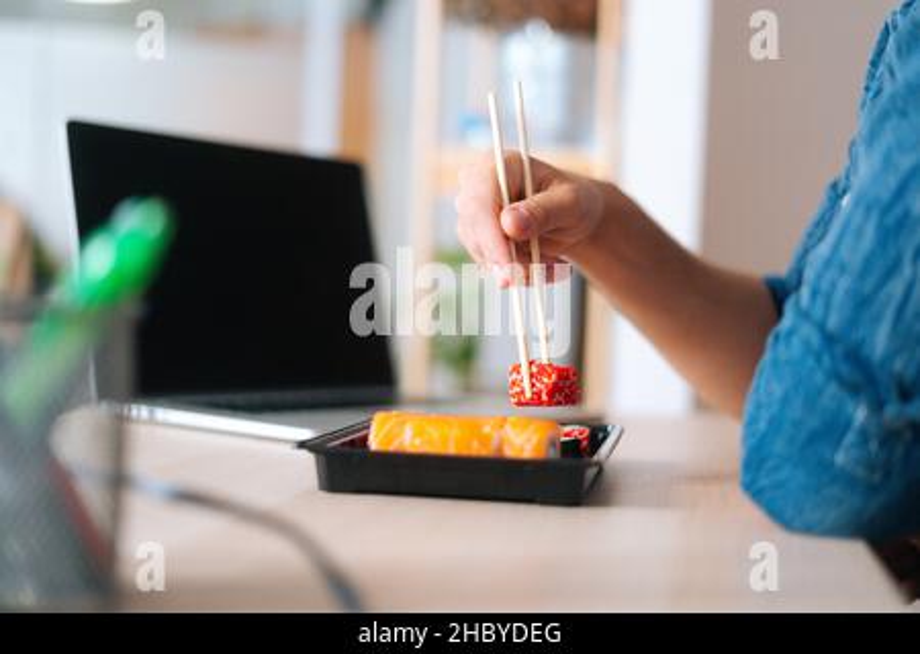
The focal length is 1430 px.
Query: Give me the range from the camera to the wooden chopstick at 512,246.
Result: about 84.8 cm
